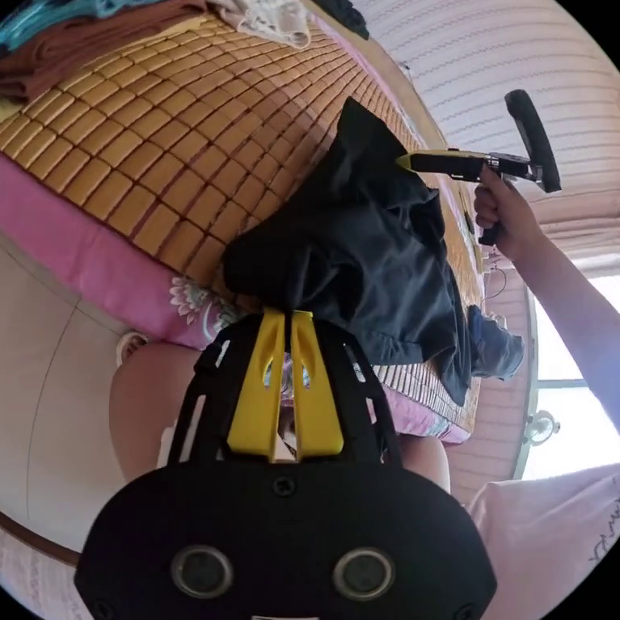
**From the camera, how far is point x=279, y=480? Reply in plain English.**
Point x=279, y=480 has a depth from the camera of 1.9 inches.

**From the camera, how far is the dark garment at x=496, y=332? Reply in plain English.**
The dark garment at x=496, y=332 has a depth from the camera of 35.3 inches.

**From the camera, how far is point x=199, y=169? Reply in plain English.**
Point x=199, y=169 has a depth from the camera of 6.6 inches.

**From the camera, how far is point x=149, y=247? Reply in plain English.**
Point x=149, y=247 has a depth from the camera of 5.6 inches.

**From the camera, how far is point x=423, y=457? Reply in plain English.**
Point x=423, y=457 has a depth from the camera of 21.1 inches.

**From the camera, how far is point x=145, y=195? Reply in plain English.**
Point x=145, y=195 has a depth from the camera of 5.4 inches.

